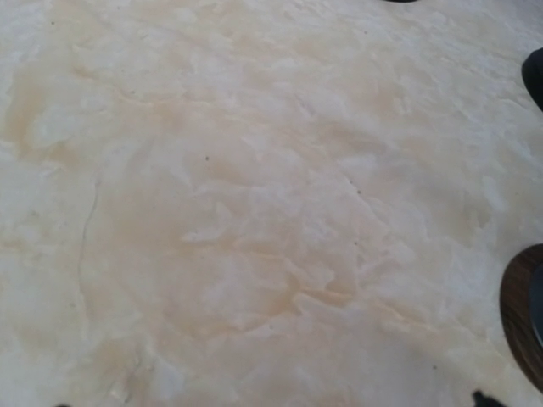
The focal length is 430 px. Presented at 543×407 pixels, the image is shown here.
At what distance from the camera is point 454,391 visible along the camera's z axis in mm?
174

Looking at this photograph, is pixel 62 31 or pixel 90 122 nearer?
pixel 90 122

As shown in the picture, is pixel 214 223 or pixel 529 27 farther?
pixel 529 27

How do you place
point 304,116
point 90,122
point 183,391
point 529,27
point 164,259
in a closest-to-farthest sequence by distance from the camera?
point 183,391 → point 164,259 → point 90,122 → point 304,116 → point 529,27

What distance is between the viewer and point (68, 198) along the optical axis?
18.8 cm

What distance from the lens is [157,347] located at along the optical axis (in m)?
0.162

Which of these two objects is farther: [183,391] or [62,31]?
[62,31]

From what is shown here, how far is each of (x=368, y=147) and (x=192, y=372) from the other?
15.4 centimetres

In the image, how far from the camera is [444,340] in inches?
7.37

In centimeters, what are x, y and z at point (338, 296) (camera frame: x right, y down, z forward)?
(3.2, 4.1, 18.9)

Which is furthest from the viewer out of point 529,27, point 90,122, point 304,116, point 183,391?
point 529,27

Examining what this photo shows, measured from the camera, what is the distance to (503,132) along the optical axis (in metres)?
0.277

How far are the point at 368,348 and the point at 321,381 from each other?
0.026 metres

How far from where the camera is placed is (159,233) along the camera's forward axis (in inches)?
7.41

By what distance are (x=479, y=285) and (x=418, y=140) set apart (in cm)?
9.5

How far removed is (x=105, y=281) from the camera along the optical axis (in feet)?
0.563

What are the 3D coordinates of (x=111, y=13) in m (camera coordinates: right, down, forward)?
(-0.103, -0.126, 0.263)

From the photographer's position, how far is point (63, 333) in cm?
15.7

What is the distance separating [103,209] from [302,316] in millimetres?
100

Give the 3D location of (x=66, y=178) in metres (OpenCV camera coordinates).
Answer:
(-0.095, -0.012, 0.193)

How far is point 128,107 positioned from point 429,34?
0.804 feet

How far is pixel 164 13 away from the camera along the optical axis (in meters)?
0.272

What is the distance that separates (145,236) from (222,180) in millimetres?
48
